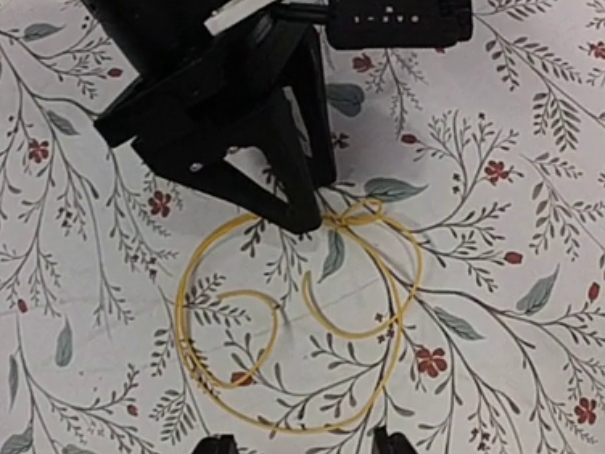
Of the surface at (253, 28) and the surface at (475, 427), the one with the larger depth is the surface at (475, 427).
As the crow flies, the surface at (20, 437) to the surface at (253, 28) is 9.7 inches.
From the viewpoint of this photo, the surface at (161, 161) is 8.6 inches away.
The estimated depth of the surface at (324, 443) from the camera is 10.1 inches.
The distance from the camera to the surface at (436, 153) is 11.3 inches.
The 3D distance between the surface at (451, 124) and the surface at (324, 443) comes to 7.1 inches.
Measured from the camera, the surface at (20, 437) is 10.4 inches away.
